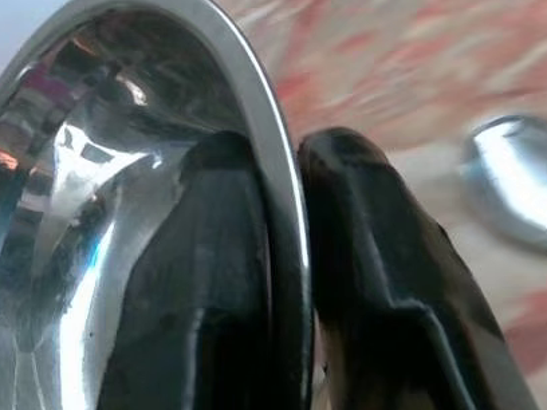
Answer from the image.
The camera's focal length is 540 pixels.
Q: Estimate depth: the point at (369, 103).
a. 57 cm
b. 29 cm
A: b
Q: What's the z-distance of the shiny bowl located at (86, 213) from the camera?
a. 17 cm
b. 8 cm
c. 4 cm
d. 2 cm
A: a
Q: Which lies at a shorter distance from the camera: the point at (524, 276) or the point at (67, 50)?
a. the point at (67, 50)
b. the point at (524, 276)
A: a
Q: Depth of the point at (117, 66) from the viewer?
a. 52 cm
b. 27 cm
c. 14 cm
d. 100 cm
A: c
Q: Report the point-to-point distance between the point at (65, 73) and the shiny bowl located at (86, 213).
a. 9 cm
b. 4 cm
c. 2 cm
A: b
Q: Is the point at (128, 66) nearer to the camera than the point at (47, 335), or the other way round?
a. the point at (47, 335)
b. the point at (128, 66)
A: b
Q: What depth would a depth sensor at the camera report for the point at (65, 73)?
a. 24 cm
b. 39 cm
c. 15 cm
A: c
